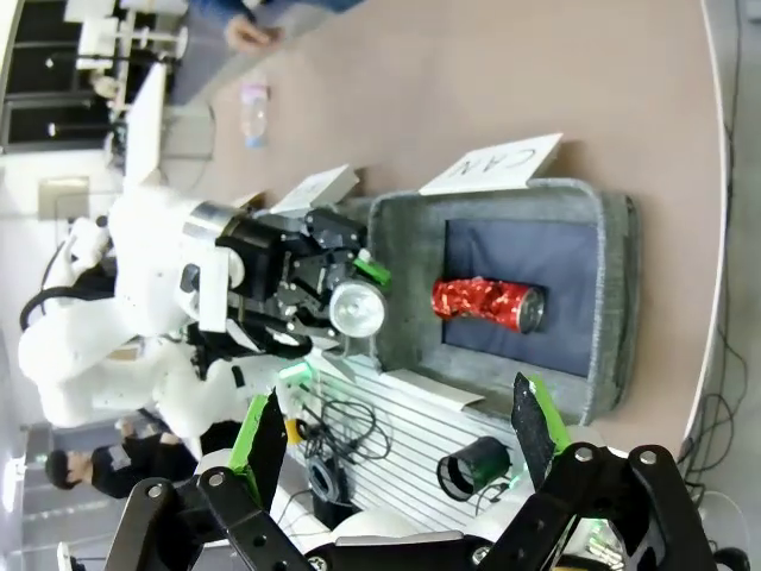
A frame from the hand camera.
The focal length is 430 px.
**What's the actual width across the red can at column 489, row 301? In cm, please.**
4.2

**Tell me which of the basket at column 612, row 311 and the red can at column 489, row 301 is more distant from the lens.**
red can

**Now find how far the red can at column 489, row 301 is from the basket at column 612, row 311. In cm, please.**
15.2

